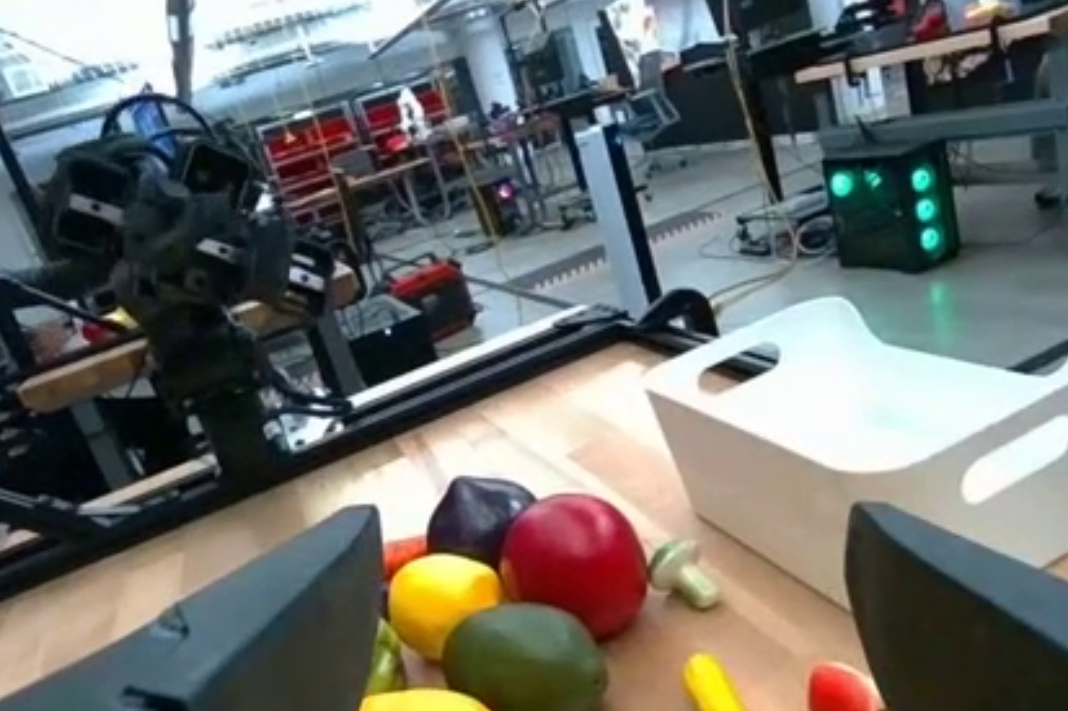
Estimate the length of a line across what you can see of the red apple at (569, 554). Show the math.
True size ≈ 7.0 cm
Endpoints: (510, 525), (645, 592)
Size in pixels = √((645 − 510)² + (592 − 525)²) = 151 px
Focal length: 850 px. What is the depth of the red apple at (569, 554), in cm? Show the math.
Distance from the camera = focal length × true size / size in pixels = 850 × 7.0 / 151 = 39.4 cm
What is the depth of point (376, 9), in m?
4.50
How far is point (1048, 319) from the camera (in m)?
2.71
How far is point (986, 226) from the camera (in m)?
3.75
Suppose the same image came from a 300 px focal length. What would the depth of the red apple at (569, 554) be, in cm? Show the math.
Distance from the camera = focal length × true size / size in pixels = 300 × 7.0 / 151 = 13.9 cm
